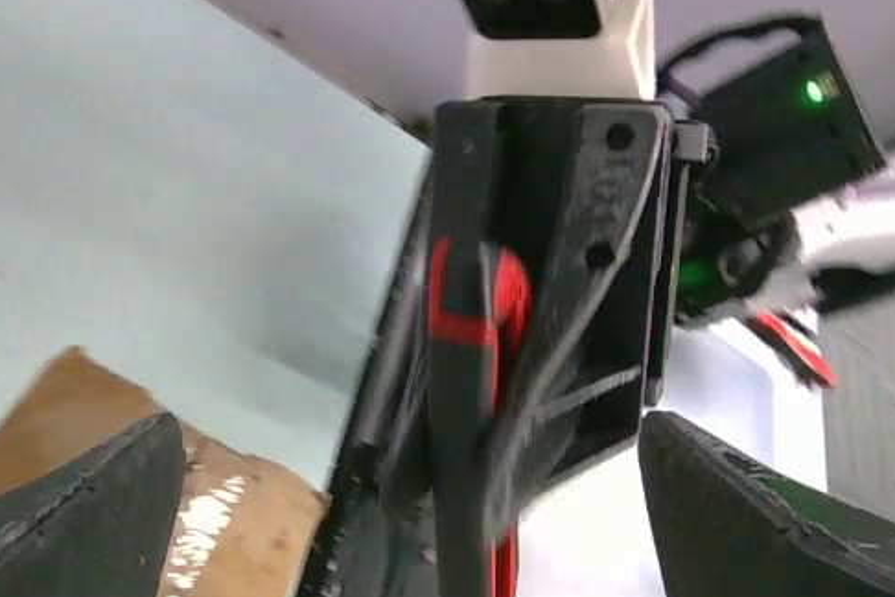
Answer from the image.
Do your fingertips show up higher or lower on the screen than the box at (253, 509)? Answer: higher
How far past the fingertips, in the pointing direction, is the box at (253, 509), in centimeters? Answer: ~7.0 centimeters
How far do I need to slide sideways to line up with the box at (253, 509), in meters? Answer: 0.068 meters to the left
